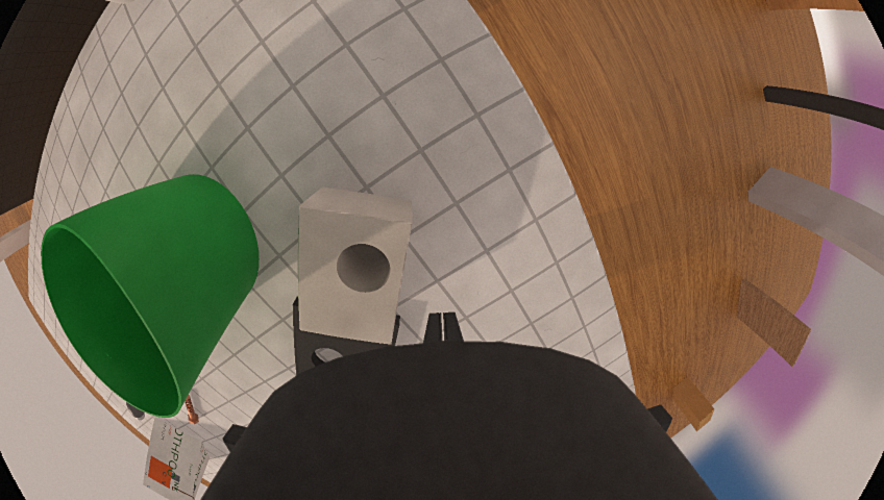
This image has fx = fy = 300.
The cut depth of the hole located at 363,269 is 3.3cm.
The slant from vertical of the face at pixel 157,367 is 2°.
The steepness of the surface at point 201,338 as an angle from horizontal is 88°.
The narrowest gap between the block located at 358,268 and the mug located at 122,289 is 3.6cm.
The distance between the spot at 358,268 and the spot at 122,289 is 11.1cm.
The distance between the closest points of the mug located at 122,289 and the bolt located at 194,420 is 11.9cm.
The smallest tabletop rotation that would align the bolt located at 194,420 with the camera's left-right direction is 67°.
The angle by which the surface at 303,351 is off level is 0°.
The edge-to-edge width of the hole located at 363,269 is 2.4cm.
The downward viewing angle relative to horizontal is 65°.
